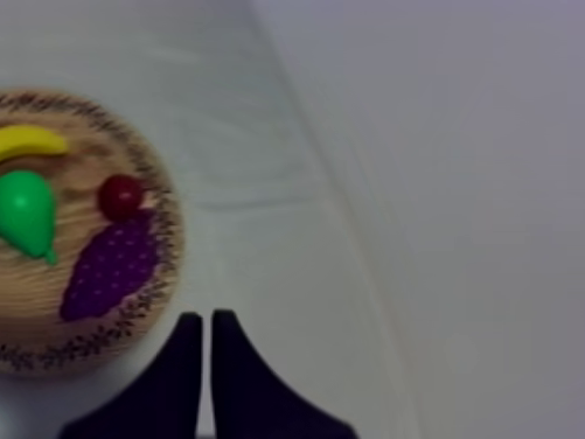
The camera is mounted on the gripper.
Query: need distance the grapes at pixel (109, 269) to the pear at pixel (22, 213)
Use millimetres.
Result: Roughly 92 millimetres
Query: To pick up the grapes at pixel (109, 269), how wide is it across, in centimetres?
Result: Roughly 5.9 centimetres
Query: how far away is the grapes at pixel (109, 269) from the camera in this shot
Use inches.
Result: Roughly 15.3 inches
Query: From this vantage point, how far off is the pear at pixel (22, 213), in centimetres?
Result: Roughly 37.2 centimetres
